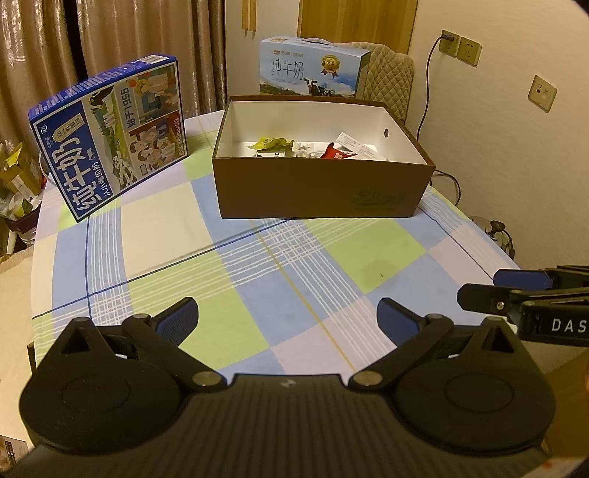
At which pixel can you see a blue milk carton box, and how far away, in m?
[110, 136], 0.380 m

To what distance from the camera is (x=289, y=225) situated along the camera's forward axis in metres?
0.44

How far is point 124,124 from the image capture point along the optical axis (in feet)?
1.28

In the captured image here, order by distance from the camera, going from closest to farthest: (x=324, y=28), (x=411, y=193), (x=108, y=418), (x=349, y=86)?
(x=108, y=418), (x=411, y=193), (x=349, y=86), (x=324, y=28)

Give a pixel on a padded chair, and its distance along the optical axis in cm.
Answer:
(392, 81), 85.6 cm

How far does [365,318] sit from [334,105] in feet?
1.43

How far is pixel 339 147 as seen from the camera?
60.0 cm

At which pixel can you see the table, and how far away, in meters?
(184,265), 0.379 meters

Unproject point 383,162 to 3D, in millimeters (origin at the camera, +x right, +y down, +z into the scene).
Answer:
(138, -103, 370)

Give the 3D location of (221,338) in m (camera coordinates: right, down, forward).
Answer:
(-0.081, 0.128, 0.311)

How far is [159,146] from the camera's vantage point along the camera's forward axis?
47.8 centimetres

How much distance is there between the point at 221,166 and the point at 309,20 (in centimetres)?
61.9

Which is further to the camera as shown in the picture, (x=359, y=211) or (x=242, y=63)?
(x=242, y=63)

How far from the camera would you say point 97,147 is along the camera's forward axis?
0.37m

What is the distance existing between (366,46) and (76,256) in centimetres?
97.9

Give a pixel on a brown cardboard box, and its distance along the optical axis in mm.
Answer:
[320,191], 409 mm

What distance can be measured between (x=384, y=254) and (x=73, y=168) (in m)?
0.54

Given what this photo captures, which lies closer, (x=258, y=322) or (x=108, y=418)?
(x=108, y=418)

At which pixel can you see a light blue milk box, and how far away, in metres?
(313,66), 0.596 metres

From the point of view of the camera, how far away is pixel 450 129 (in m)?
0.85

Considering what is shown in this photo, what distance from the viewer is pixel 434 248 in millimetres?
421

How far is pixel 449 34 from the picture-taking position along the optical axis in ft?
2.13
